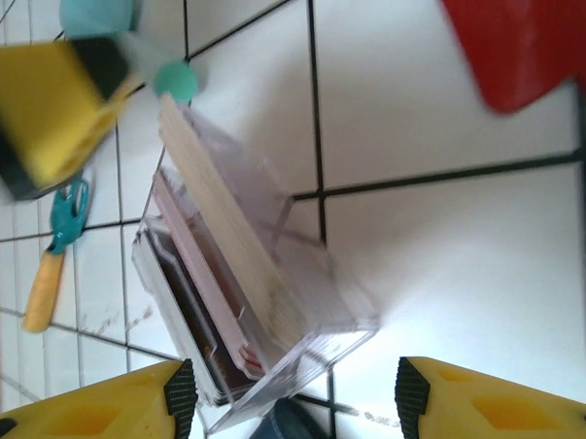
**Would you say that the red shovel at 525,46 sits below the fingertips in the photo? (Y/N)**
N.

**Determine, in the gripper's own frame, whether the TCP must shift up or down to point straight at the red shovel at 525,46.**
It's up in the gripper's frame.

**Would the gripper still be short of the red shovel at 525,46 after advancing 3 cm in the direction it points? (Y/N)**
Y

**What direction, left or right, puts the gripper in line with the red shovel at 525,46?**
Easy: right.

